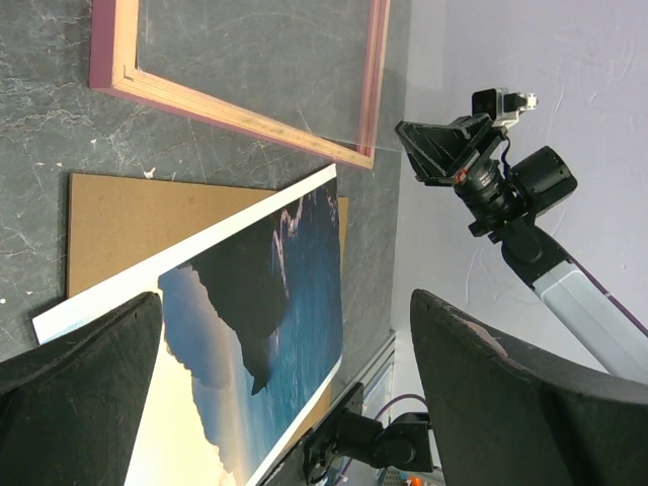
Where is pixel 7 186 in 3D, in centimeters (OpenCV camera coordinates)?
(-15.8, -2.8, 20.5)

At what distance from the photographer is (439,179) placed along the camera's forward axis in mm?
540

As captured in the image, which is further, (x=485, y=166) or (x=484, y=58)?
(x=484, y=58)

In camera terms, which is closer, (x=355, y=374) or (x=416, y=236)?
(x=355, y=374)

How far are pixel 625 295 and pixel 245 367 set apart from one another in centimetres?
65.5

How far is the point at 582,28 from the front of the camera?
70.8 centimetres

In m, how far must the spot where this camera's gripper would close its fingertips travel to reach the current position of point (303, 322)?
0.377

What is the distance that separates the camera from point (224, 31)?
33.7 centimetres

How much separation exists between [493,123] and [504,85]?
0.865ft

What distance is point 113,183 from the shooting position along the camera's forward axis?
256 mm

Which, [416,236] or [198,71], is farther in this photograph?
[416,236]

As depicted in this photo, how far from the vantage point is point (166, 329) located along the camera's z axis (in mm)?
314

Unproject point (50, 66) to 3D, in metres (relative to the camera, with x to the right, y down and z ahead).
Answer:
(-0.143, -0.093, 0.217)

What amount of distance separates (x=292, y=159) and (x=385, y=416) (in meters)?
0.687

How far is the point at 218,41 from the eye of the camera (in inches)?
13.05

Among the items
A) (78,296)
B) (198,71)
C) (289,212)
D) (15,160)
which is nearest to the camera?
(15,160)

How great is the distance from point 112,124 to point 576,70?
73.0 cm

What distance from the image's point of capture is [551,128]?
2.452 feet

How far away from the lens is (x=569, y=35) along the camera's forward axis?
2.348 ft

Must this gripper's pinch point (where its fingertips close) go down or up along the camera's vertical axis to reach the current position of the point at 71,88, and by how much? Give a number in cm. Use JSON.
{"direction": "up", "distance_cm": 10.4}

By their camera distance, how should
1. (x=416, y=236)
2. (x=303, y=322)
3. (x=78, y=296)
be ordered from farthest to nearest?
1. (x=416, y=236)
2. (x=303, y=322)
3. (x=78, y=296)

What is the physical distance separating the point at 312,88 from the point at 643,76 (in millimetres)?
538

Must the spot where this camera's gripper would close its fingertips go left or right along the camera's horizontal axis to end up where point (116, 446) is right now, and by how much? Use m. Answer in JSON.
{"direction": "left", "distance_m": 0.039}

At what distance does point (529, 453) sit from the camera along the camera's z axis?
7.8 centimetres

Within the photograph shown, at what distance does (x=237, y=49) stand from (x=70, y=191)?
191mm

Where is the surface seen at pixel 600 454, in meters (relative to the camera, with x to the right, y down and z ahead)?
(0.037, 0.028, 0.061)

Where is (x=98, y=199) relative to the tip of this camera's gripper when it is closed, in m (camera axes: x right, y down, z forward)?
(-0.119, -0.045, 0.100)
